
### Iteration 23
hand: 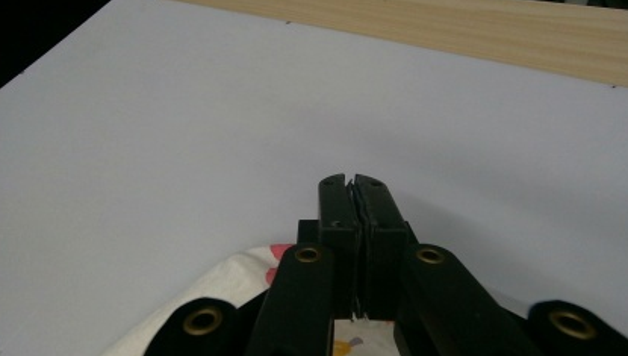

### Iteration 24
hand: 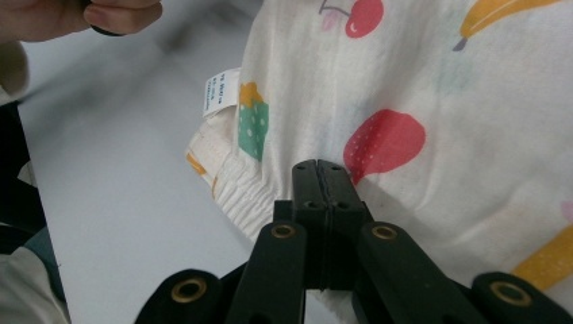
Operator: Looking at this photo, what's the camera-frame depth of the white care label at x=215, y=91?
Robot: 0.156 m
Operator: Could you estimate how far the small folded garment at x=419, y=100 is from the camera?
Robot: 0.092 m
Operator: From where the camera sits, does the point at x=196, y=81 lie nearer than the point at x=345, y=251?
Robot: no
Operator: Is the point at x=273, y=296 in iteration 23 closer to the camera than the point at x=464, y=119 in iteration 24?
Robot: yes
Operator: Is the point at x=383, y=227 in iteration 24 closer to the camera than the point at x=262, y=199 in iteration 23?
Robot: yes
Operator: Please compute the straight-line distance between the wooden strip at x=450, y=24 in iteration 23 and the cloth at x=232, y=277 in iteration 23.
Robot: 0.229 m
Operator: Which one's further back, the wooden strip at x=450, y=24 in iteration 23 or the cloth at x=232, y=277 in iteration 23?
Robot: the wooden strip
